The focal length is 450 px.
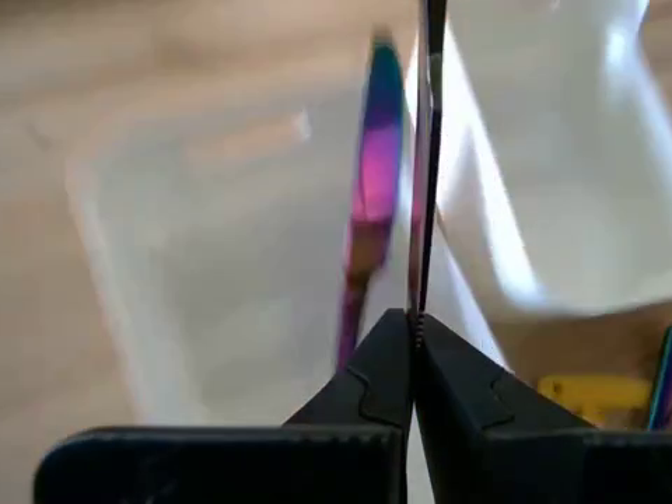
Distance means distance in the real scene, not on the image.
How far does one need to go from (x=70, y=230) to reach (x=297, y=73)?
0.168 m

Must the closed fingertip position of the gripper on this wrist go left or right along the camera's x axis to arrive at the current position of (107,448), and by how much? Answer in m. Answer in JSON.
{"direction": "left", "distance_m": 0.034}

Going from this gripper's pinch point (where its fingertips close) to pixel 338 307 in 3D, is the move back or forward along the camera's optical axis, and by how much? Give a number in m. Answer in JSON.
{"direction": "forward", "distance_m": 0.146}

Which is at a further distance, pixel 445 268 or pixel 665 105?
pixel 665 105

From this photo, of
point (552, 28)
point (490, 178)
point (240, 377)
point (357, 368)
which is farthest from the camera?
point (552, 28)

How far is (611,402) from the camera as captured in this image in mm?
248

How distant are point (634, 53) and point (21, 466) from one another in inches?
18.90

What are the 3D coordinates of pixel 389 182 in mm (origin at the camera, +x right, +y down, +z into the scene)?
(24, -31, 200)

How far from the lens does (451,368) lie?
0.072 meters

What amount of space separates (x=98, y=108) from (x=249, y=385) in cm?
18.7

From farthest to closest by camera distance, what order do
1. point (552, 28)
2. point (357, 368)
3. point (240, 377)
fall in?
point (552, 28) > point (240, 377) > point (357, 368)

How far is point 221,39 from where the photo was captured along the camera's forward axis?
0.306 metres

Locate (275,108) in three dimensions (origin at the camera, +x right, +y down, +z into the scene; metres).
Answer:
(-0.038, -0.092, 0.294)

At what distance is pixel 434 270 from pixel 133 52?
234 mm

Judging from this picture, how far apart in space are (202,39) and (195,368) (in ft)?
0.696

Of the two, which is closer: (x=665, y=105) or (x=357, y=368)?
(x=357, y=368)

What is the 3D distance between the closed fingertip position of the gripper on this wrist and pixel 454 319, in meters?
0.160

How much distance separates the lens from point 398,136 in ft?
0.655

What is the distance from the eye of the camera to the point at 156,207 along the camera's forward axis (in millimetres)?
262

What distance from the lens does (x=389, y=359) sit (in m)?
0.077

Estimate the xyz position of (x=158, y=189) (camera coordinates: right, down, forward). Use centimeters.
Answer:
(-10.1, -3.6, 26.6)

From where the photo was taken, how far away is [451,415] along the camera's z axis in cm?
6.6

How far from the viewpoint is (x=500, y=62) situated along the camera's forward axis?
0.324m

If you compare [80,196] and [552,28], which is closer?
[80,196]

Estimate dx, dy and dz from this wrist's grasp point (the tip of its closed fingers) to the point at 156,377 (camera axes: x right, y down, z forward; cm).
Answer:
(-10.7, 4.3, 12.4)

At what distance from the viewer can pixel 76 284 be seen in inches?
9.61

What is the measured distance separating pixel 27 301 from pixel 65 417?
6.3cm
